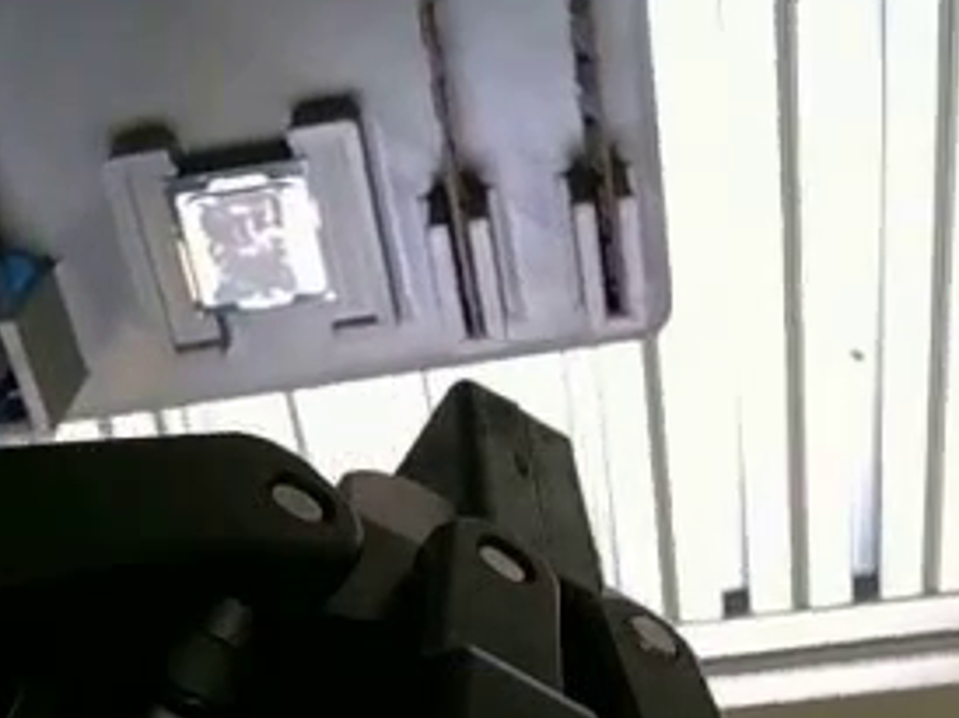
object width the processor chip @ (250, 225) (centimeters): 3.6
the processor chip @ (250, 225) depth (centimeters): 34.5
